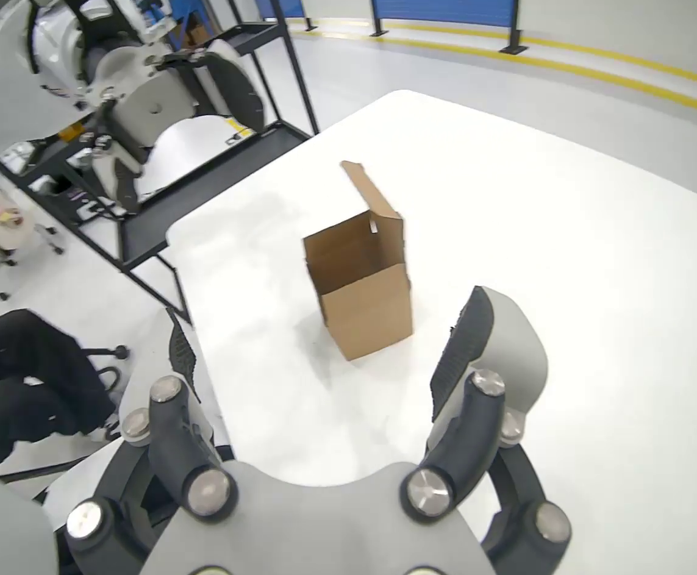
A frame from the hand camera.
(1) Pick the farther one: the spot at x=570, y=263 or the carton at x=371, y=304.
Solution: the spot at x=570, y=263
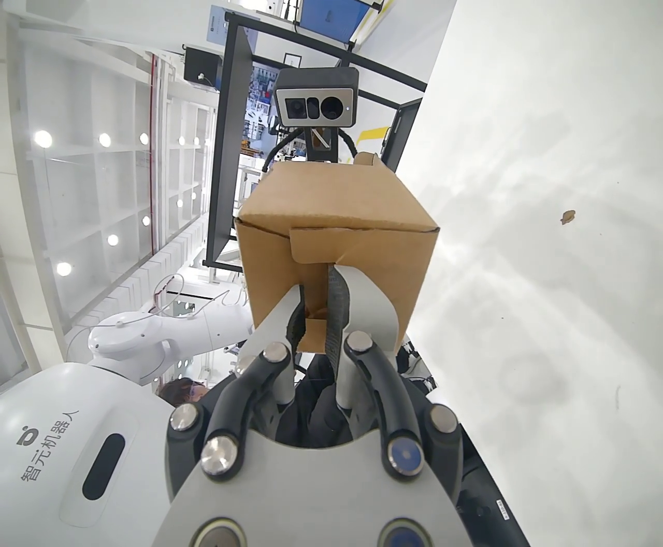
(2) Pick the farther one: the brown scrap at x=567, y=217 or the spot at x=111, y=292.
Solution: the spot at x=111, y=292
